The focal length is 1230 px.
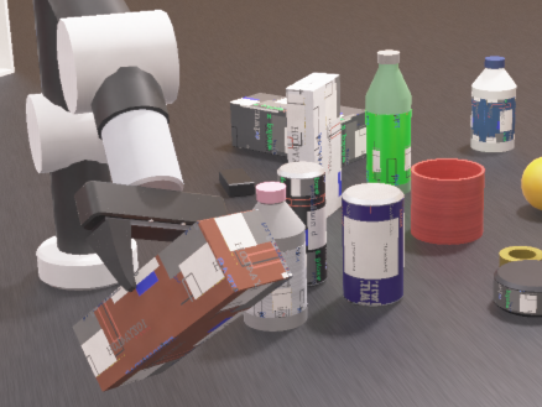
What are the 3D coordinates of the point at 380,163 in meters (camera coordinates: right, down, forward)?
(0.148, -0.054, 1.663)

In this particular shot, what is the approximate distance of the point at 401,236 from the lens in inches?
51.45

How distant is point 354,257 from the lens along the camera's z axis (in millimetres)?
1304

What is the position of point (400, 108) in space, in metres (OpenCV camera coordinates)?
(0.172, -0.127, 1.639)

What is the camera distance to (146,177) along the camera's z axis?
3.488 feet

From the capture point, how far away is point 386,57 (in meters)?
1.630

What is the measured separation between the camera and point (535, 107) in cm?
211.0

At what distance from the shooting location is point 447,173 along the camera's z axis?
1.553 metres

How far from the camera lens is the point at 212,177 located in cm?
178.2

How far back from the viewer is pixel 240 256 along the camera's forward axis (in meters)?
0.974

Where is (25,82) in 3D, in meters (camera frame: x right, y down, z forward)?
(-0.471, -0.233, 2.402)

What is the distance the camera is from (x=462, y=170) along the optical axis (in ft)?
5.068
